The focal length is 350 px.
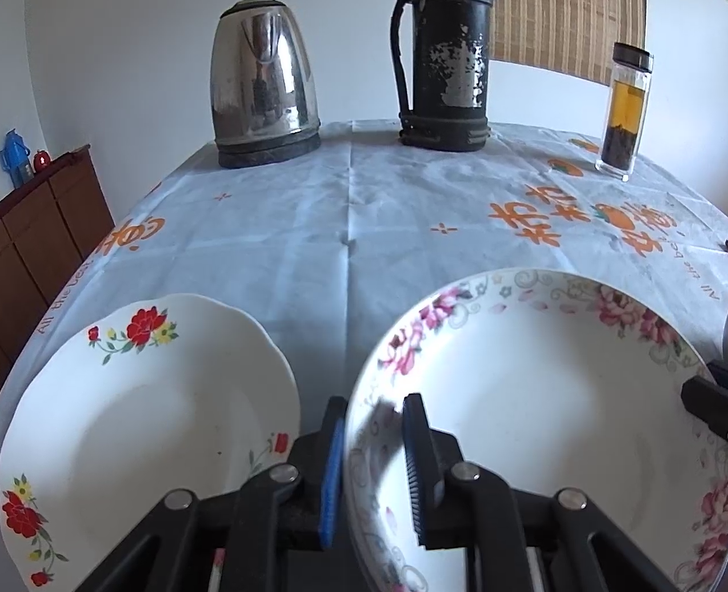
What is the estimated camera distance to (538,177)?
377 millimetres

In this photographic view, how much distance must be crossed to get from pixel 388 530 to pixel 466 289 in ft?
0.342

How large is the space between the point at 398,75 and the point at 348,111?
1.316 metres

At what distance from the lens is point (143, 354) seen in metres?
0.167

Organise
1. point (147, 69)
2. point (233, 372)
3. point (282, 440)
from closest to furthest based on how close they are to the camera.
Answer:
1. point (282, 440)
2. point (233, 372)
3. point (147, 69)

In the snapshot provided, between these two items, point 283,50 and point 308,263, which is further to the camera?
point 283,50

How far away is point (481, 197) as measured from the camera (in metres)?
0.326

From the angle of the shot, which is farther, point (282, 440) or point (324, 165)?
point (324, 165)

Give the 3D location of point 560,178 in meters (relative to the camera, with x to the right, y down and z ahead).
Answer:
(0.251, -0.156, 0.381)

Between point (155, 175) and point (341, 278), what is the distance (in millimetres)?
2106

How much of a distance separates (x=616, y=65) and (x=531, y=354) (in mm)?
497

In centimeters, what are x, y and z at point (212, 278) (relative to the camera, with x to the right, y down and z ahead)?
(-11.3, -1.4, 24.2)

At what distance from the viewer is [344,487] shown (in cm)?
8.7

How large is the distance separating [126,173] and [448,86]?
2.142m

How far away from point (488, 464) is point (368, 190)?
285 millimetres

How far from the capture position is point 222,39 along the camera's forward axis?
13.66 inches

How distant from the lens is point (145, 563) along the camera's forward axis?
45mm

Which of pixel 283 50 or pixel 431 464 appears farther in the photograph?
pixel 283 50

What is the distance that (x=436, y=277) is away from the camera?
22.9cm

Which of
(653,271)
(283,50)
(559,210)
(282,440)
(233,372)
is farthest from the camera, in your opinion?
(283,50)

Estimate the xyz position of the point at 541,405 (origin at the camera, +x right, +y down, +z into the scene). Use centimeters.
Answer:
(8.1, 4.9, 14.0)

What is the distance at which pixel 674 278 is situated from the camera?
8.79 inches

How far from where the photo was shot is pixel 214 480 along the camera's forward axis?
12.4 cm
